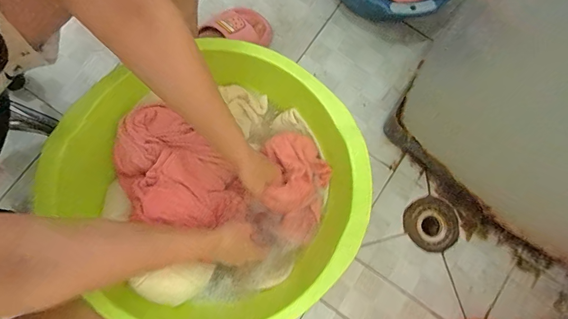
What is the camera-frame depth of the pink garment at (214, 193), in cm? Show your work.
Opposite edges: (113, 154), (328, 184)
Physical size across the view: about 35.7 cm
Size in pixels = sqrt((328 - 113)^2 + (184 - 154)^2) = 217 px
Focal length: about 310 px
Distance = focal length * physical size / size in pixels = 310 * 35.7 / 217 = 51.0 cm
